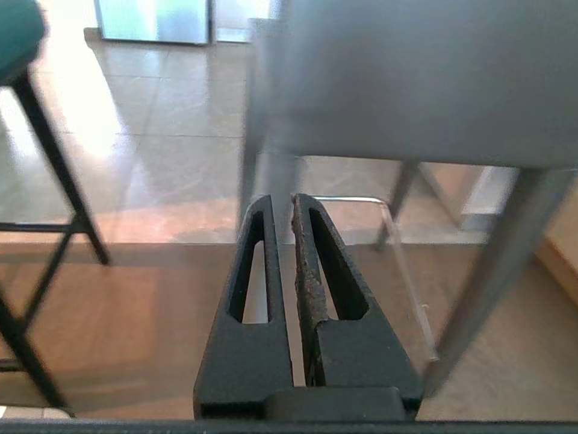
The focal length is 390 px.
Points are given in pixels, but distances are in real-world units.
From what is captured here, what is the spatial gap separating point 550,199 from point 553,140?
8.9 cm

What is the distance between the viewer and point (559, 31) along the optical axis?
376 millimetres

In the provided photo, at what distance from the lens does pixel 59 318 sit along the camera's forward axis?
2.639 feet

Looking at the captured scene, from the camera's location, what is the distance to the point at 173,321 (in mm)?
838

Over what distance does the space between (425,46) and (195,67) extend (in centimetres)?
180.9

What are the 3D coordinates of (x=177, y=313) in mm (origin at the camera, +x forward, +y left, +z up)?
(852, 251, -216)

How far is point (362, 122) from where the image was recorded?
0.41 m

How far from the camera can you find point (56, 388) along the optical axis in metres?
0.65

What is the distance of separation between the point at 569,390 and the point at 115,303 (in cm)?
98.2

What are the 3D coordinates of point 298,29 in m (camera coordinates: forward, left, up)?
(0.346, -0.008, 0.166)

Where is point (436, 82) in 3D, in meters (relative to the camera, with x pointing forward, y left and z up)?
(0.395, -0.145, 0.132)

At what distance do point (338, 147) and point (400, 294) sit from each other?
65.3 centimetres

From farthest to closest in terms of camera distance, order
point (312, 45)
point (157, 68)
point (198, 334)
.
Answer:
1. point (157, 68)
2. point (198, 334)
3. point (312, 45)

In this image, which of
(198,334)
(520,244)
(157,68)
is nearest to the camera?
(520,244)

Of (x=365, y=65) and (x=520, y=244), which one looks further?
(x=520, y=244)

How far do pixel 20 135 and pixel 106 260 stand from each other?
2.520ft

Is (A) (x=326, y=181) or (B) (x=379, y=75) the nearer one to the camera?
(B) (x=379, y=75)

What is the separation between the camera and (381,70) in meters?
0.38

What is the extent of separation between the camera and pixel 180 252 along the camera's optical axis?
990mm

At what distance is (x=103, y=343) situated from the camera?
77.6cm

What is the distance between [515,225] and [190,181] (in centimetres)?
94.4

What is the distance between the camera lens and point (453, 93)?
405mm

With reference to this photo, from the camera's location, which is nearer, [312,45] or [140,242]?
[312,45]
